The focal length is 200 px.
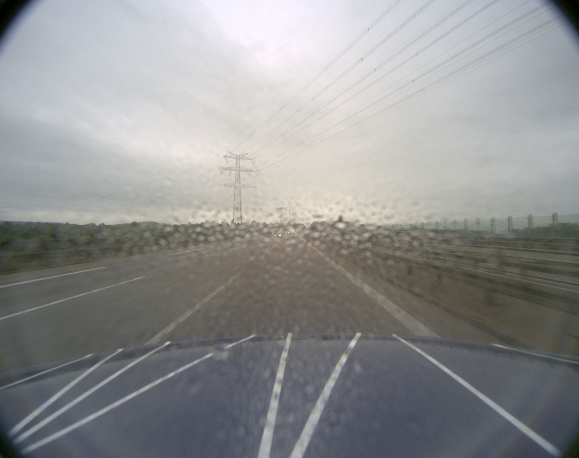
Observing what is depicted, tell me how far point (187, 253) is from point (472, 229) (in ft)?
120

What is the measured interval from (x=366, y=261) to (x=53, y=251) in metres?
19.3

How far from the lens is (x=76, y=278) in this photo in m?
8.45

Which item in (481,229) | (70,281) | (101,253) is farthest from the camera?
(481,229)

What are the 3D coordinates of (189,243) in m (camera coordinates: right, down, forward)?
(-14.68, 1.84, 29.49)

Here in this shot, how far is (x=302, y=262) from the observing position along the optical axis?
449 inches

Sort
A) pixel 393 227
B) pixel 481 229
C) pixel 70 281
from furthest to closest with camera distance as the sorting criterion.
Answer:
pixel 393 227 > pixel 481 229 > pixel 70 281

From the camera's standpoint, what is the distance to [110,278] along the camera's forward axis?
8.44 m

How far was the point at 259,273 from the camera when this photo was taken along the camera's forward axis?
8523 mm

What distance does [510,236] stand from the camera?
78.3ft

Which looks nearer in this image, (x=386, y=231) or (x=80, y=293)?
(x=80, y=293)

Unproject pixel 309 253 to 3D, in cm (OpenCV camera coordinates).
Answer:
(152, 175, 1601)

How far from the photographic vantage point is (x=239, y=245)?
2693cm

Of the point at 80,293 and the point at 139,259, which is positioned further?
the point at 139,259

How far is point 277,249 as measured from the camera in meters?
19.3

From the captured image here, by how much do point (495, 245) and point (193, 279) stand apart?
34.1 metres

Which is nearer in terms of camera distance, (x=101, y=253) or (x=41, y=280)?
(x=41, y=280)

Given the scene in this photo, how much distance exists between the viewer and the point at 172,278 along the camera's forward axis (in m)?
7.99

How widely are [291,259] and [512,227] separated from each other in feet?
93.1

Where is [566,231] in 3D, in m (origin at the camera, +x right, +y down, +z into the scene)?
(25.51, 0.00, 18.80)

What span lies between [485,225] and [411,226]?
16.8 m

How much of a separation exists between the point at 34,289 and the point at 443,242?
1870 centimetres

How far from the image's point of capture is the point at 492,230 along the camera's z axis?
2584cm
